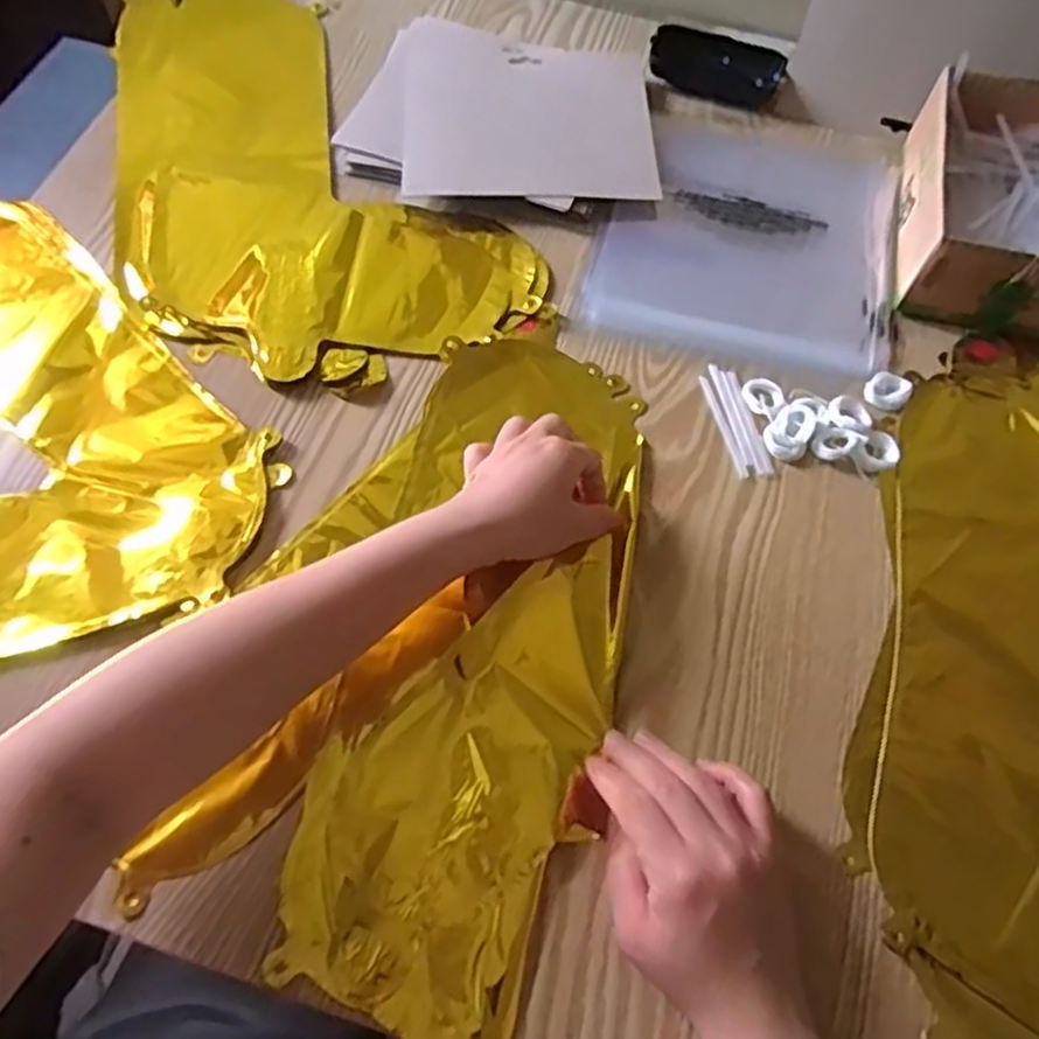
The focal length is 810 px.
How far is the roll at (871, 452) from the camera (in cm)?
51.1
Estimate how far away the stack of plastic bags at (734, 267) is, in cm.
60.4
